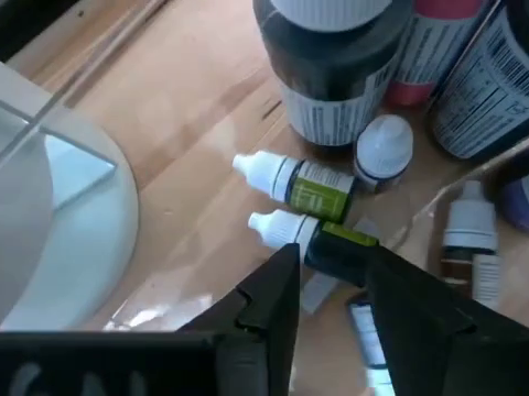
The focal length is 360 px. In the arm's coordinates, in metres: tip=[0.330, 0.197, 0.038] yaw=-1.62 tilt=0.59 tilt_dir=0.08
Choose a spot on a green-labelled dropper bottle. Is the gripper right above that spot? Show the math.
Green-labelled dropper bottle: pixel (321, 246)
Going straight down, the gripper lands at: (339, 267)
Offset right in the image: about -0.006 m
Offset up in the image: about 0.007 m
Image right, in the arm's axes = (cos(yaw), sin(yaw)) = (cos(-1.62), sin(-1.62)) = (-0.049, -0.999)
Image up, in the arm's axes = (-sin(yaw), cos(yaw)) = (0.999, -0.049)
Move = offset right * image right + offset up * image up = -0.006 * (-0.049, -0.999) + 0.007 * (0.999, -0.049) = (0.007, 0.006) m
Target = tip + move = (0.330, 0.197) + (0.007, 0.006) = (0.337, 0.203) m
Length of the move = sqrt(0.007^2 + 0.006^2) = 0.009 m
Lined up (within 0.02 m)? 0.009 < 0.02, so yes
